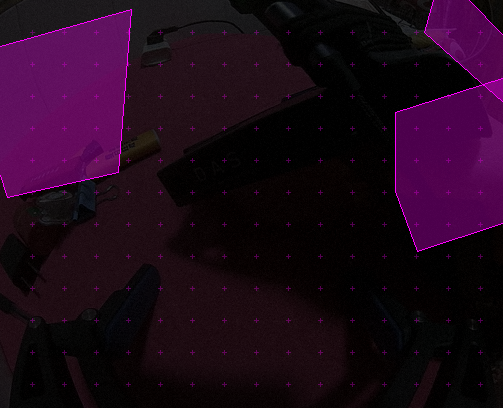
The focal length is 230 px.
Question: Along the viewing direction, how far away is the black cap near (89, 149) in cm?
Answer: roughly 16.1 centimeters

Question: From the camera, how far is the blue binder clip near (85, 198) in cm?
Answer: roughly 12.9 centimeters

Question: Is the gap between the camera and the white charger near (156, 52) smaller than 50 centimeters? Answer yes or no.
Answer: yes

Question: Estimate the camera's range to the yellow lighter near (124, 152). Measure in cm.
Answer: roughly 15.5 centimeters

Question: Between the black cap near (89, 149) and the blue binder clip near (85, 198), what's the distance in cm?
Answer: roughly 6.2 centimeters

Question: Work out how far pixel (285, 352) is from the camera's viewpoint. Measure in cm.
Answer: roughly 9.0 centimeters

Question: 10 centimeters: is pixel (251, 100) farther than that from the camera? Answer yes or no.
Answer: yes

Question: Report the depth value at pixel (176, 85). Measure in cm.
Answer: roughly 25.3 centimeters

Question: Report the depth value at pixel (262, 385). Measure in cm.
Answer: roughly 8.0 centimeters

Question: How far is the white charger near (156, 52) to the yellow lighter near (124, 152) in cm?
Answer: roughly 27.9 centimeters

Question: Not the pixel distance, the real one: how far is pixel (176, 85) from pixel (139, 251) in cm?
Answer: roughly 22.7 centimeters

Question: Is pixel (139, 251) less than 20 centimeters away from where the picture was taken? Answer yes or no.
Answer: yes

